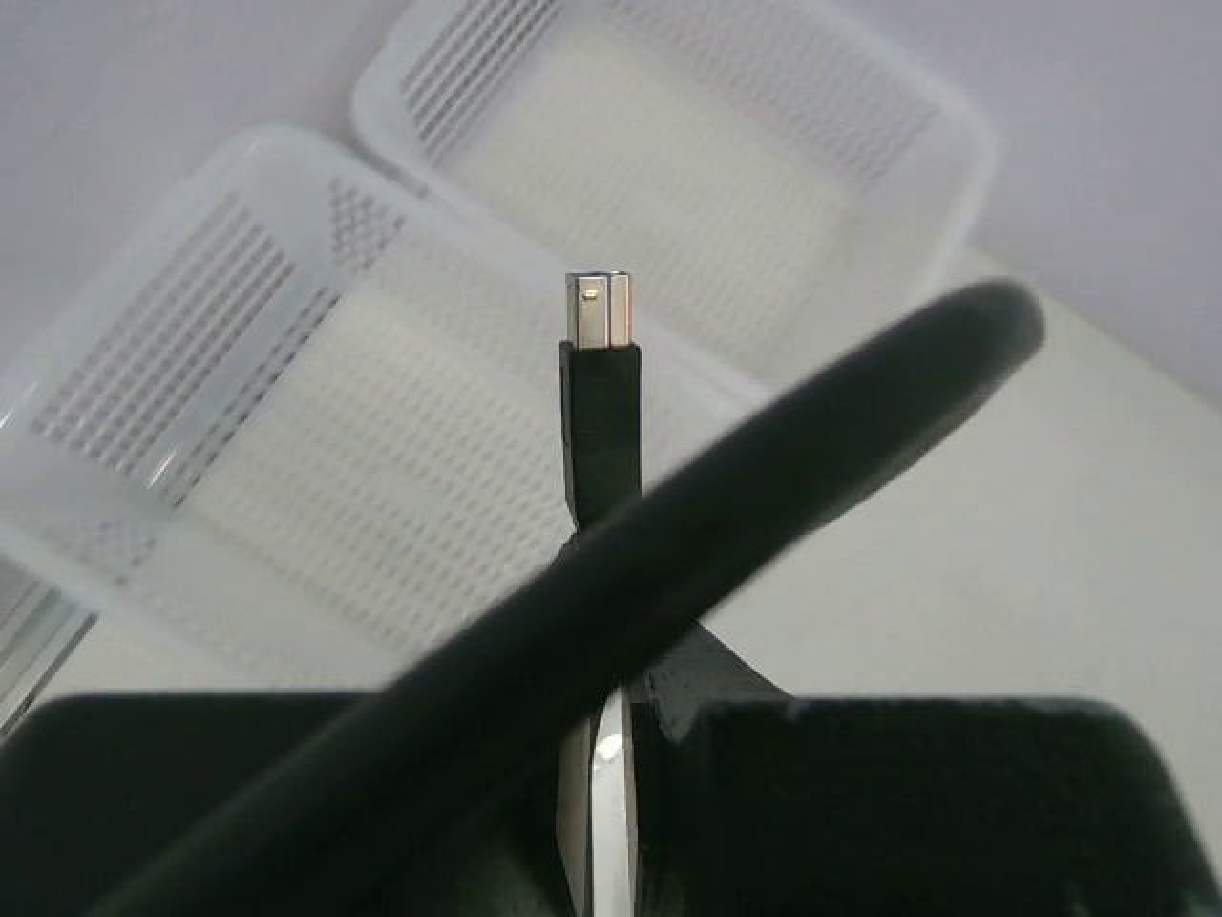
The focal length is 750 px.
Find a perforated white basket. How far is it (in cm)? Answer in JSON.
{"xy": [281, 438], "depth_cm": 49.3}
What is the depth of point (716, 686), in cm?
7.9
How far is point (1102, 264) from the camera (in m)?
0.540
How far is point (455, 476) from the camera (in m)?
0.501
